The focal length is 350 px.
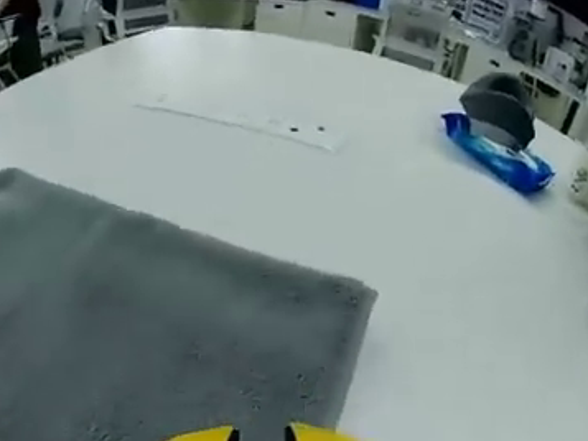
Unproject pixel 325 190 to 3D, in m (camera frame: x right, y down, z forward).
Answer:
(0.028, -0.027, 0.308)

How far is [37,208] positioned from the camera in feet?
0.769

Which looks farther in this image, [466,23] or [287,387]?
[466,23]

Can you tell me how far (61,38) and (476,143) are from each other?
3.609 metres

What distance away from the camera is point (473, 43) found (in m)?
2.039

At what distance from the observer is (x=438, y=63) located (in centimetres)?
217.5

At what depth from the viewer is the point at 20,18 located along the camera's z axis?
149.8 cm

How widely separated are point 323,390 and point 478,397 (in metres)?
0.106

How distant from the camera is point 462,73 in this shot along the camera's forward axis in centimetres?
217.2

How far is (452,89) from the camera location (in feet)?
2.332

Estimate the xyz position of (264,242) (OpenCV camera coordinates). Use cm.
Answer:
(-2.1, 1.6, 24.8)

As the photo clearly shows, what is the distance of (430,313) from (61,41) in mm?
3638

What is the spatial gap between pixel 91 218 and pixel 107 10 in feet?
9.378

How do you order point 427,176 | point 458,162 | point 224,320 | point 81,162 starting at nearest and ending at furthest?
point 224,320 < point 81,162 < point 427,176 < point 458,162

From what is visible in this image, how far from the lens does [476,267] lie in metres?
0.260

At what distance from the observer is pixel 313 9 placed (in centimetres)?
227.0

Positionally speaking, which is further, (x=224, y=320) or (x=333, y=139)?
(x=333, y=139)
